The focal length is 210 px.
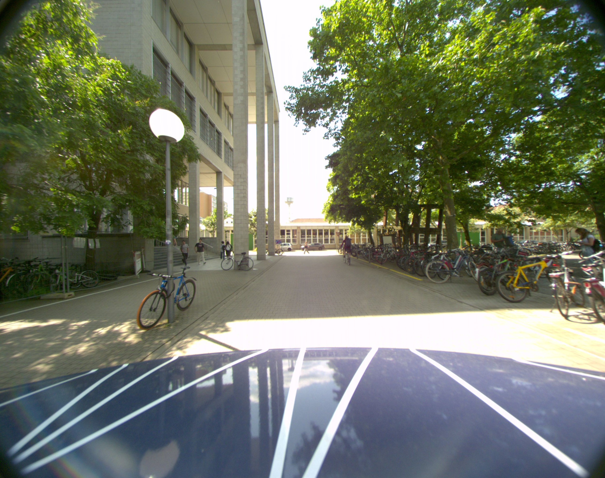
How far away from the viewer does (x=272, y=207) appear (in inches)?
874

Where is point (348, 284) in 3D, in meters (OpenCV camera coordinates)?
(1.69, 1.62, 8.06)

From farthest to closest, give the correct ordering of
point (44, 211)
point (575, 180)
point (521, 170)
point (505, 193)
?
point (575, 180) → point (505, 193) → point (521, 170) → point (44, 211)

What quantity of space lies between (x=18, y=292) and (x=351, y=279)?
34.2 feet

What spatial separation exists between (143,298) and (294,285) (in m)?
4.69

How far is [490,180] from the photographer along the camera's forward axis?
14.1 metres

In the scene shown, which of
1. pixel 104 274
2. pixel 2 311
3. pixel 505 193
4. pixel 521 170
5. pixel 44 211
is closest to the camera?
pixel 44 211

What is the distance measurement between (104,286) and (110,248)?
3955 millimetres

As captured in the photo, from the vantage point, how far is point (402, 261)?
10.9m

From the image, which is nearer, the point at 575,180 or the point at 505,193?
the point at 505,193

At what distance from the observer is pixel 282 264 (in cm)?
1489

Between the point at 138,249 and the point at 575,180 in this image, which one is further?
the point at 575,180

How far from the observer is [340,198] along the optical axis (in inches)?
636

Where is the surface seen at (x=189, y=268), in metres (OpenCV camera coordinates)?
(-7.21, 1.72, 13.44)

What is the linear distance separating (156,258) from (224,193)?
10714mm

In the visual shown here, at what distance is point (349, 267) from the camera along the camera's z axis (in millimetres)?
12366

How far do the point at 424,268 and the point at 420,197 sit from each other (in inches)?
414

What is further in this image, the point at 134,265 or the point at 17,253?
the point at 17,253

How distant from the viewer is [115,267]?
11313 mm

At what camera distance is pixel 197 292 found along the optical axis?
6.94 meters

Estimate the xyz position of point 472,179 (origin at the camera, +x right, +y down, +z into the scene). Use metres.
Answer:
(11.58, -4.27, 14.56)

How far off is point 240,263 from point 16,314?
7.12 m

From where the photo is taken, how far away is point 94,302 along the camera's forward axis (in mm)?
5841
